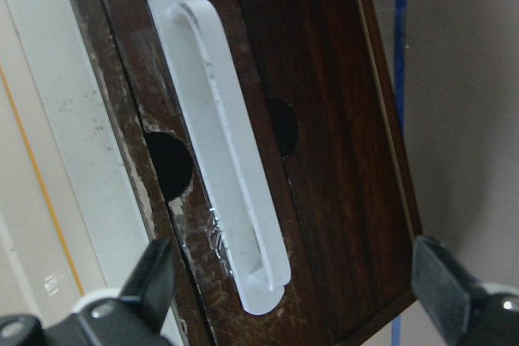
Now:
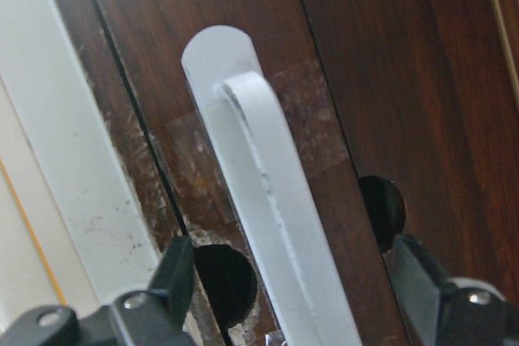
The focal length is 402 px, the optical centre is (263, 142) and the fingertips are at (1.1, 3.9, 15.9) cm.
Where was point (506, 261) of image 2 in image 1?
[365, 176]
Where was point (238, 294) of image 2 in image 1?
[177, 173]
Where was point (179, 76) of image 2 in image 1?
[141, 0]
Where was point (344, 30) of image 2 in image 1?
out of view
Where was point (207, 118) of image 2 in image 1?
[161, 33]
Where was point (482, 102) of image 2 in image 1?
[348, 58]
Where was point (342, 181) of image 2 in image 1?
[256, 99]
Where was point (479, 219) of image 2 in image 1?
[347, 141]
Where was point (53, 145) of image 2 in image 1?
[37, 37]
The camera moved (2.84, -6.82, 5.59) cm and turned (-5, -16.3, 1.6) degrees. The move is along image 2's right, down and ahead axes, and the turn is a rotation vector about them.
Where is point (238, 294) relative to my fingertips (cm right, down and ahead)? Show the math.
In image 1: (177, 173)
Lens distortion: small
Without the rotation = (177, 173) rotated by (5, 16.3, -1.6) degrees = (293, 138)
Parallax in y = 138 − 294 = -156 px
Pixels from centre = 138 − 142 = -4 px
Depth = (focal length × move down − pixels from centre × move ahead) ÷ parallax = (402 × (-6.82) − (-4) × 5.59) ÷ (-156) = (-2741.64 − (-22.36)) ÷ (-156) = -2719.28 ÷ (-156) = 17.4 cm
Right of the camera = (x − centre x) × depth ÷ focal length = (238 − 263) × 17.4 ÷ 402 = -1.1 cm
Down from the camera = (y − centre y) × depth ÷ focal length = (294 − 142) × 17.4 ÷ 402 = 6.6 cm
From the fingertips = (right, down, depth) − fingertips = (-1.1, 6.6, 17.4) − (1.1, 3.9, 15.9) = (-2.2, 2.7, 1.5) cm
Between the fingers? no
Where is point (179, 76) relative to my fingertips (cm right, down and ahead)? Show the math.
In image 1: (141, 0)
Lens distortion: small
Without the rotation = (141, 0) rotated by (5, 16.3, -1.6) degrees = (253, -32)
Parallax in y = -32 − 76 = -108 px
Pixels from centre = -32 − 142 = -174 px
Depth = (focal length × move down − pixels from centre × move ahead) ÷ parallax = (402 × (-6.82) − (-174) × 5.59) ÷ (-108) = (-2741.64 − (-972.66)) ÷ (-108) = -1768.98 ÷ (-108) = 16.4 cm
Right of the camera = (x − centre x) × depth ÷ focal length = (179 − 263) × 16.4 ÷ 402 = -3.4 cm
Down from the camera = (y − centre y) × depth ÷ focal length = (76 − 142) × 16.4 ÷ 402 = -2.7 cm
From the fingertips = (right, down, depth) − fingertips = (-3.4, -2.7, 16.4) − (1.1, 3.9, 15.9) = (-4.5, -6.6, 0.5) cm
Between the fingers? no
